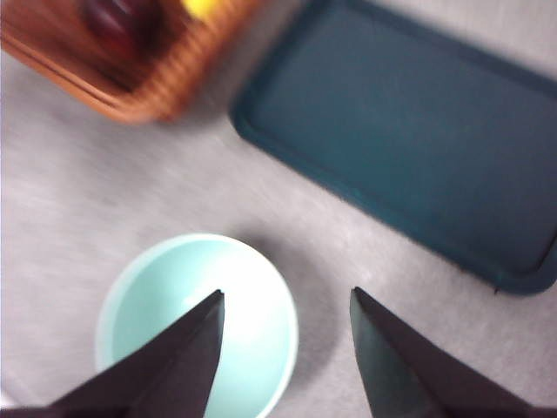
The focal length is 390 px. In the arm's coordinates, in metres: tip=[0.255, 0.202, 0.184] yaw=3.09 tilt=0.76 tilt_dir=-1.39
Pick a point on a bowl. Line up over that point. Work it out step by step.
Bowl: pixel (252, 318)
Spot straight below the gripper: (332, 333)
Gap right in the picture: about -0.057 m
Gap up in the picture: about 0.010 m
Picture right, in the arm's axes = (cos(yaw), sin(yaw)) = (cos(3.09), sin(3.09)) = (-0.999, 0.052)
Picture up, in the arm's axes = (-sin(yaw), cos(yaw)) = (-0.052, -0.999)
Move = gap right * picture right + gap up * picture up = -0.057 * (-0.999, 0.052) + 0.010 * (-0.052, -0.999) = (0.056, -0.013) m
New position = tip + move = (0.255, 0.202) + (0.056, -0.013) = (0.311, 0.189) m
Distance to move = sqrt(0.056^2 + (-0.013)^2) = 0.057 m
Lined up before moving (within 0.02 m)? 0.057 >= 0.02, so no
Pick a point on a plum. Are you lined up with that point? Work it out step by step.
Plum: pixel (117, 18)
Spot straight below the gripper: (332, 333)
Gap right in the picture: about -0.158 m
Gap up in the picture: about 0.236 m
Picture right, in the arm's axes = (cos(yaw), sin(yaw)) = (cos(3.09), sin(3.09)) = (-0.999, 0.052)
Picture up, in the arm's axes = (-sin(yaw), cos(yaw)) = (-0.052, -0.999)
Move = gap right * picture right + gap up * picture up = -0.158 * (-0.999, 0.052) + 0.236 * (-0.052, -0.999) = (0.146, -0.244) m
New position = tip + move = (0.255, 0.202) + (0.146, -0.244) = (0.401, -0.042) m
Distance to move = sqrt(0.146^2 + (-0.244)^2) = 0.284 m
Lined up (within 0.02 m)? 0.284 >= 0.02, so no
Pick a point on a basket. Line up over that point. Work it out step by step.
Basket: pixel (130, 84)
Spot straight below the gripper: (332, 333)
Gap right in the picture: about -0.168 m
Gap up in the picture: about 0.209 m
Picture right, in the arm's axes = (cos(yaw), sin(yaw)) = (cos(3.09), sin(3.09)) = (-0.999, 0.052)
Picture up, in the arm's axes = (-sin(yaw), cos(yaw)) = (-0.052, -0.999)
Move = gap right * picture right + gap up * picture up = -0.168 * (-0.999, 0.052) + 0.209 * (-0.052, -0.999) = (0.157, -0.218) m
New position = tip + move = (0.255, 0.202) + (0.157, -0.218) = (0.412, -0.016) m
Distance to move = sqrt(0.157^2 + (-0.218)^2) = 0.269 m
Lined up before moving (within 0.02 m)? 0.269 >= 0.02, so no
